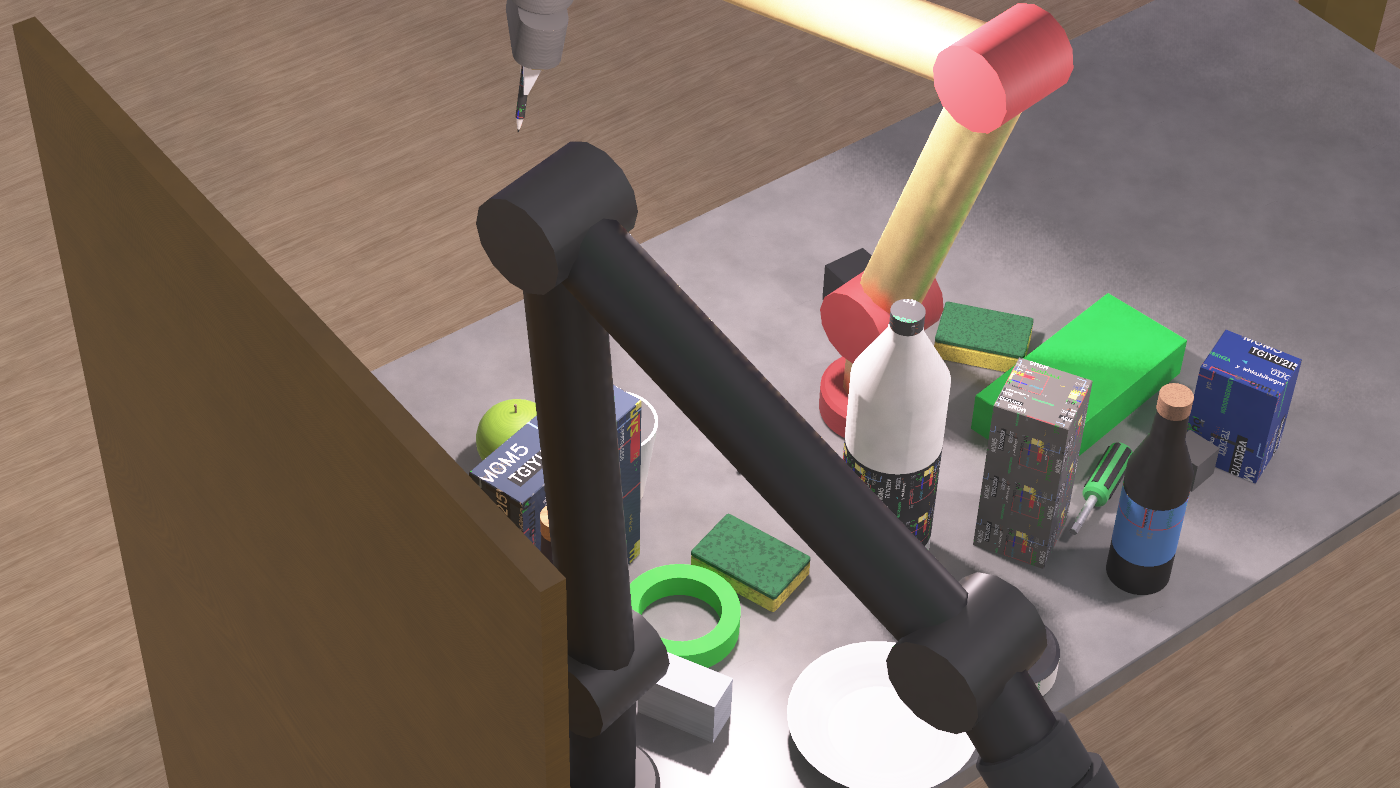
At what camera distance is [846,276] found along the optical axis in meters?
2.562

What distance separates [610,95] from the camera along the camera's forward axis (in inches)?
172.28

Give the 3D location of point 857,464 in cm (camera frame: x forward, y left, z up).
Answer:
(223.0, -14.0, -6.3)

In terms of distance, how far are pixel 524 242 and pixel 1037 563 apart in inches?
32.84

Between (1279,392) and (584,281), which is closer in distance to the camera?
(584,281)

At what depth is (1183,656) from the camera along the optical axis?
3495mm

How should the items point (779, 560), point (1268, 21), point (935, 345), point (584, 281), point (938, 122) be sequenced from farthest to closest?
1. point (1268, 21)
2. point (935, 345)
3. point (779, 560)
4. point (938, 122)
5. point (584, 281)

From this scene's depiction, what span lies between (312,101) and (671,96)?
0.624 meters

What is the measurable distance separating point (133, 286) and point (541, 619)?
1.994ft

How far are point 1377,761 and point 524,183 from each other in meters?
2.077

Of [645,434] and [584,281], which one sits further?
[645,434]

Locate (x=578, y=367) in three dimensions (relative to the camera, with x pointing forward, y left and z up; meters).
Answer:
(1.768, 0.086, 0.019)

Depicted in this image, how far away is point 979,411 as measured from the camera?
8.051 ft

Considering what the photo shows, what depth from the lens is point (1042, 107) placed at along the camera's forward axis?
2852mm

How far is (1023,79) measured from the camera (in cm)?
206.7

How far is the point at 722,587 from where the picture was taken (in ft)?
7.513

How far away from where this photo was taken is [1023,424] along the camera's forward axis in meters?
2.236
